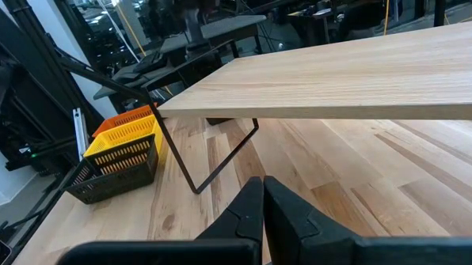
Looking down the gripper's axis, the fingertips are behind the black basket at column 116, row 173 by 299 mm.
Laterally, the black basket at column 116, row 173 lies away from the gripper tips by 224 mm left.
